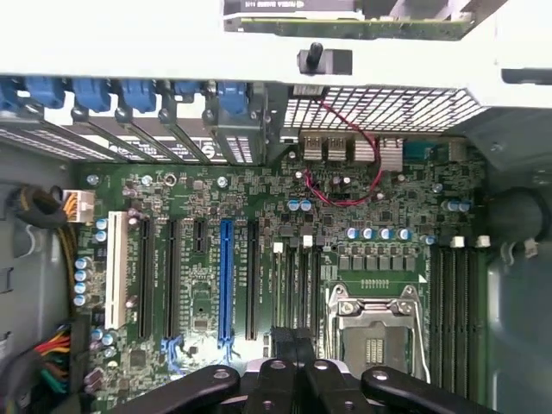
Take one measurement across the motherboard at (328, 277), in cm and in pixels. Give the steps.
Actual span ≈ 31.2 cm
Endpoints: (80, 286), (483, 272)
Span in pixels = sqrt((483 - 80)^2 + (286 - 272)^2) = 403 px
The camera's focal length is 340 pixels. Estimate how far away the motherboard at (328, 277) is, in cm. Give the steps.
Distance from the camera = focal length * actual span / span in pixels = 340 * 31.2 / 403 = 26.3 cm
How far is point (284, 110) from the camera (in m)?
0.196
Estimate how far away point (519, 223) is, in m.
0.238
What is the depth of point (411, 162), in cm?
27.2
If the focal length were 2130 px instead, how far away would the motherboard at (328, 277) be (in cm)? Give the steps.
Distance from the camera = focal length * actual span / span in pixels = 2130 * 31.2 / 403 = 164.9 cm
